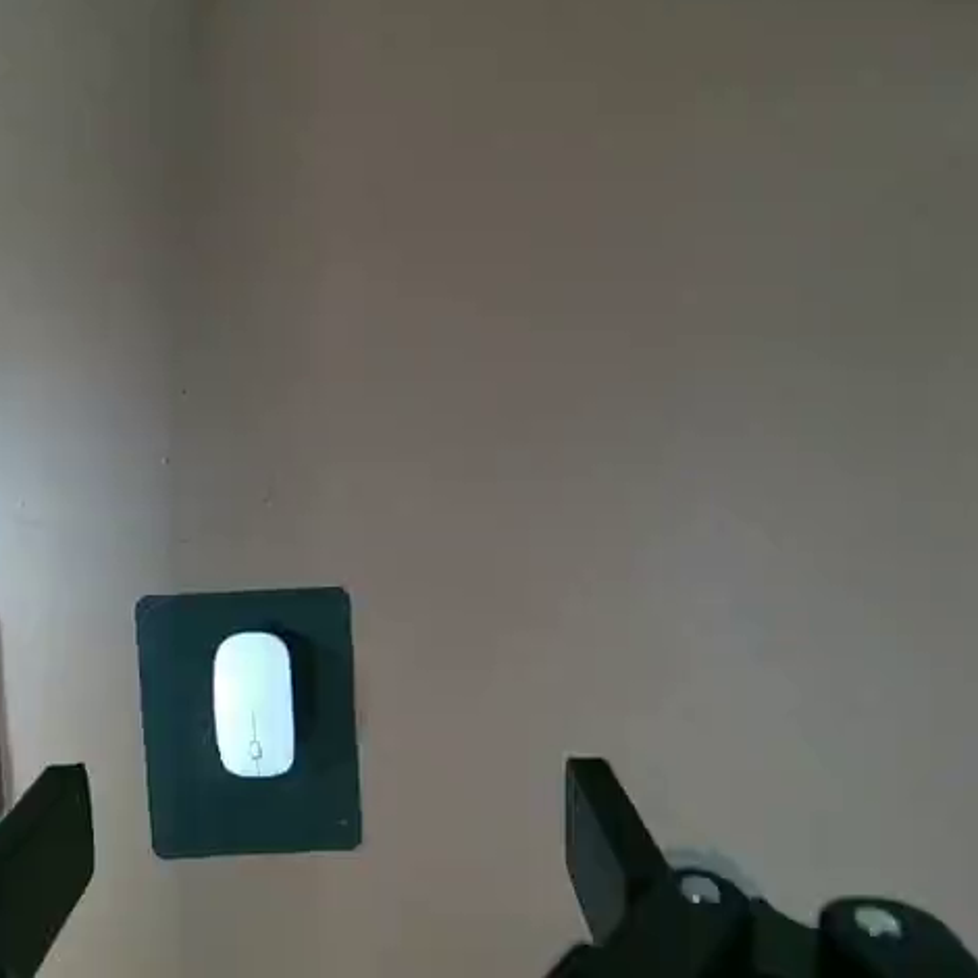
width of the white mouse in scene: 5.6 cm.
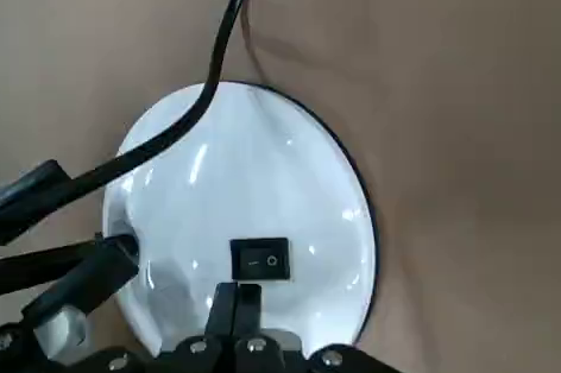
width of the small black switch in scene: 1.6 cm.
